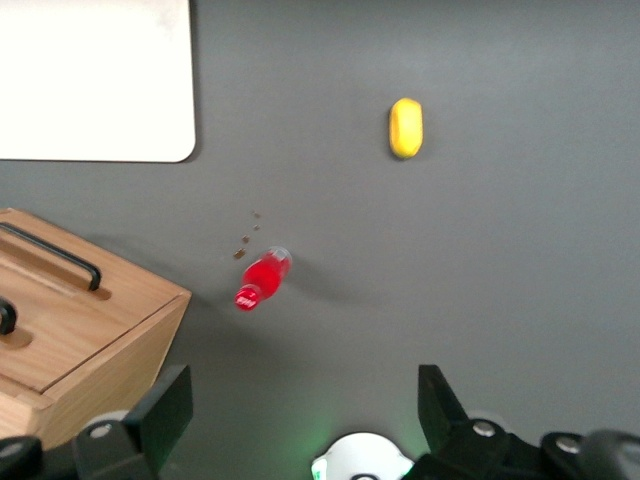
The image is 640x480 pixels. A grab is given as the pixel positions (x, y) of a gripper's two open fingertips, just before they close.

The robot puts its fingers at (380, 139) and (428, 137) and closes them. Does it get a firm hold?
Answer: Yes

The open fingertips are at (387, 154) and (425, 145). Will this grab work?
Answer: Yes

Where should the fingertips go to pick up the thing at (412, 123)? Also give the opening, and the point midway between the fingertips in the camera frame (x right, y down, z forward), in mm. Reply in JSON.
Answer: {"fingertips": [[383, 130], [425, 127]], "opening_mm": 62, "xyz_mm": [119, -166, 575]}

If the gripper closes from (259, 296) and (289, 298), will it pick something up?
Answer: No

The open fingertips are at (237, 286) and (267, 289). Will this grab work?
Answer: Yes

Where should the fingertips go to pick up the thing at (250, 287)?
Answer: [[236, 281], [268, 302]]

